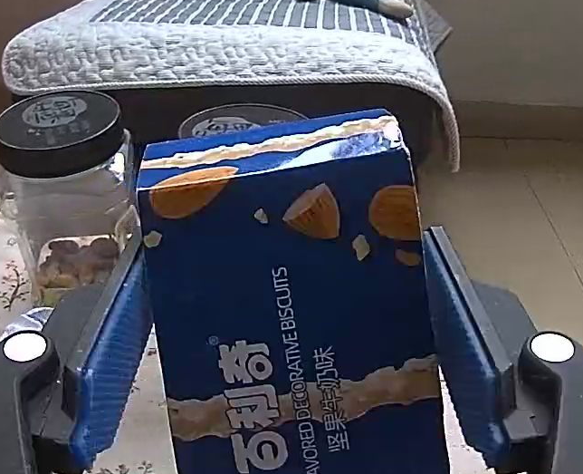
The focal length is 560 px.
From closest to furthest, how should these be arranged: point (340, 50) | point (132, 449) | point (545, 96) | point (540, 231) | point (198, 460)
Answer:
point (198, 460) < point (132, 449) < point (340, 50) < point (540, 231) < point (545, 96)

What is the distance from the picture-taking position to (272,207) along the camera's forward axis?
106mm

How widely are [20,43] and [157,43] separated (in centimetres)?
21.3

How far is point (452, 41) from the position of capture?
115.4 cm

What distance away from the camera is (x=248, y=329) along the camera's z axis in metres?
0.105

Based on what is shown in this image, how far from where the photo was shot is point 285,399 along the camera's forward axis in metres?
0.105

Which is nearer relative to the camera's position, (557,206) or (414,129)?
(414,129)

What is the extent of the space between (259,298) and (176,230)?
0.066 feet

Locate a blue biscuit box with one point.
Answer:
(303, 354)

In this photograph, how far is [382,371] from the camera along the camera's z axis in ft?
0.345

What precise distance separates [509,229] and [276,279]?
95.7 cm

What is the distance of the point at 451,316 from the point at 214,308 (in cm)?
4.3

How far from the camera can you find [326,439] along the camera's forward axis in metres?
0.104

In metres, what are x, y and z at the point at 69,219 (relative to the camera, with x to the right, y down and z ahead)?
(-0.146, -0.006, 0.350)

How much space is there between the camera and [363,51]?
1.962 ft

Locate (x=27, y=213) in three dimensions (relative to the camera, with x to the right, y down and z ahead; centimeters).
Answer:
(-17.5, -0.9, 34.4)

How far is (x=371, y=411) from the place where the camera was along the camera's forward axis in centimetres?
10.5

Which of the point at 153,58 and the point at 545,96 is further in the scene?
the point at 545,96
